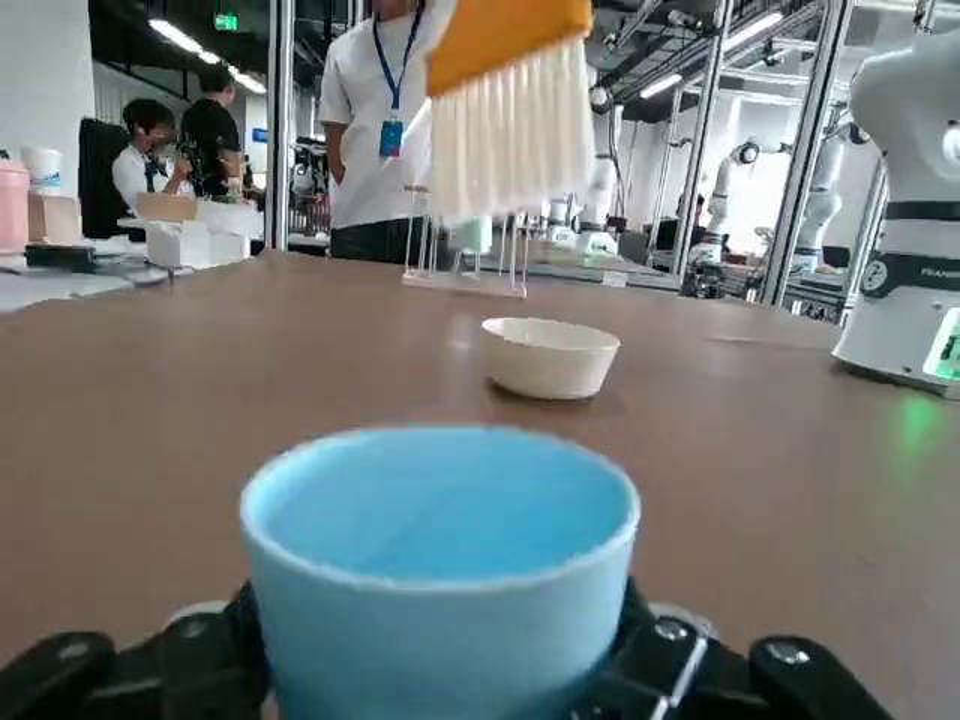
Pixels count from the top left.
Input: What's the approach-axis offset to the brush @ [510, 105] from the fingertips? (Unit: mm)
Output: 212 mm
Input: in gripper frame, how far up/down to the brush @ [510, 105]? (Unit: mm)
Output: up: 181 mm
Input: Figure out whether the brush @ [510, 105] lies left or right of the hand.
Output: right
